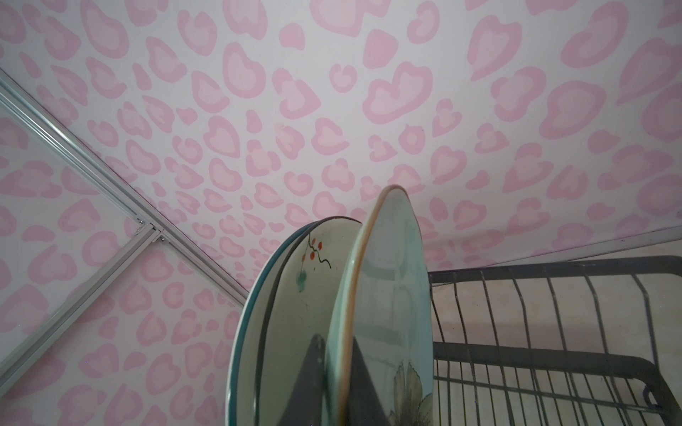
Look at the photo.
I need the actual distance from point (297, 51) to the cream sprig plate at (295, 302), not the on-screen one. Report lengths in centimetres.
approx. 33.0 cm
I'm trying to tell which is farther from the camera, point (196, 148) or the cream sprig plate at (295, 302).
point (196, 148)
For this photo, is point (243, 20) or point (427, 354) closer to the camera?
point (427, 354)
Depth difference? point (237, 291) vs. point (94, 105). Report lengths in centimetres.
approx. 26.9 cm
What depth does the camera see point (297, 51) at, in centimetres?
approx. 34.2 cm
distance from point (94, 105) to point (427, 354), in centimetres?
approx. 65.3 cm
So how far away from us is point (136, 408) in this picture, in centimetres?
approx. 47.4 cm
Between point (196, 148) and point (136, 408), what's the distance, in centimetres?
approx. 50.0 cm
